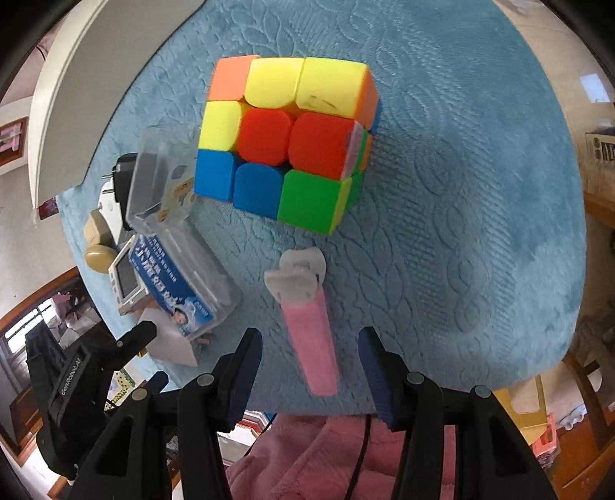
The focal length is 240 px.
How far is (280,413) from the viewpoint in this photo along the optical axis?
0.717 feet

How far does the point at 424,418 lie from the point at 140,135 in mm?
242

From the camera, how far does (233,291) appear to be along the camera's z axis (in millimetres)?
155

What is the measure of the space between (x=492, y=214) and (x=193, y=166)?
0.158m

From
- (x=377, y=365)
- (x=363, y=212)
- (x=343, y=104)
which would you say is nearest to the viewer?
(x=343, y=104)

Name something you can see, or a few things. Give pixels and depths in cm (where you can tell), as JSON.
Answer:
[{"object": "blue printed card", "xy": [181, 269], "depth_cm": 13.0}, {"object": "colour cube", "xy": [288, 135], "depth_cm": 5.8}, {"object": "long white tray", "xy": [96, 77]}]

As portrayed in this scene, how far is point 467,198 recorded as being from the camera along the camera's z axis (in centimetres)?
9.2

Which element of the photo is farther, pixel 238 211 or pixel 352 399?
pixel 352 399

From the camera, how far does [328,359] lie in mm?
135

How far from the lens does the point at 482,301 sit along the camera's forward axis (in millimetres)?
109

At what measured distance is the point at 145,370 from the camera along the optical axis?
0.323 metres

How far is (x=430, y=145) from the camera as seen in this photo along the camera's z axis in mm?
88

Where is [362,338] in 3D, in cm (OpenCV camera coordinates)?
(2.4, 3.1, 10.7)

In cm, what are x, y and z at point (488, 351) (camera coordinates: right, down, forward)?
(11.8, 5.3, 12.0)

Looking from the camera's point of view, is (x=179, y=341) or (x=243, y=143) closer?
(x=243, y=143)

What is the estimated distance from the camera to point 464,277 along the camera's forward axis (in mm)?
108

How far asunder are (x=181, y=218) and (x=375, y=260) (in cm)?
12.3

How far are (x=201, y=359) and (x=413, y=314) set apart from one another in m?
0.207
